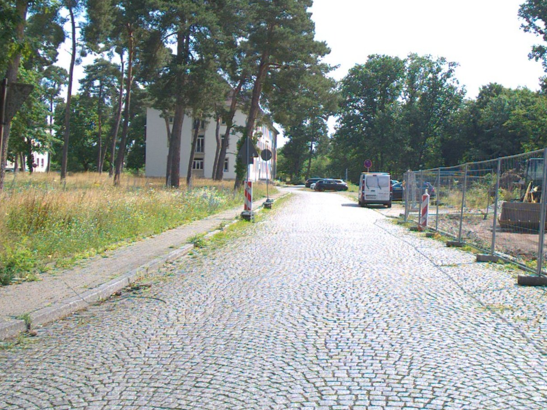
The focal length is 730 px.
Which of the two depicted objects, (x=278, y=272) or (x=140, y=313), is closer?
(x=140, y=313)

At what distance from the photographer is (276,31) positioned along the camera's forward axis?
181ft

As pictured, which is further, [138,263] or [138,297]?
[138,263]

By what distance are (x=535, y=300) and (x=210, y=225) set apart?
582 inches

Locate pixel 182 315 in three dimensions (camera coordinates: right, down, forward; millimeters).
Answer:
(-997, 1157, 8173)

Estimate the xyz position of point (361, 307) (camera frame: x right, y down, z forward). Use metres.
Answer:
(1.03, 1.15, 8.51)

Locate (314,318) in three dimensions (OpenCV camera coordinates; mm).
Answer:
(446, 1167, 7890)

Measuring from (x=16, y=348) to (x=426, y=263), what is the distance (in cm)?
854

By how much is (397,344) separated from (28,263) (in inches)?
245

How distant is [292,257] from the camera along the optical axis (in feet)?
46.5

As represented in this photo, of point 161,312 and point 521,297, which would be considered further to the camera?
point 521,297

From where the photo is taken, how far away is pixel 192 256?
1498 cm

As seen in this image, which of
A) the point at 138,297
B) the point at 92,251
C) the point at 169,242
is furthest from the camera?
the point at 169,242

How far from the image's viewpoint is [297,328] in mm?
7490

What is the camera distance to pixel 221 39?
50.8 meters

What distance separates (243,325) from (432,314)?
217cm

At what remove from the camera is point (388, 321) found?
776cm

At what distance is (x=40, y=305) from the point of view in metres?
8.66

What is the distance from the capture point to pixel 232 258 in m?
14.2

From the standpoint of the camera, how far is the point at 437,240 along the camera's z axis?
774 inches

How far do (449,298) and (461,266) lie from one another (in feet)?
13.6

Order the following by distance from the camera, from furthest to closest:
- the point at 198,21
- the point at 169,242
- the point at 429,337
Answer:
the point at 198,21 → the point at 169,242 → the point at 429,337

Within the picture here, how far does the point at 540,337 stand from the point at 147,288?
18.2ft
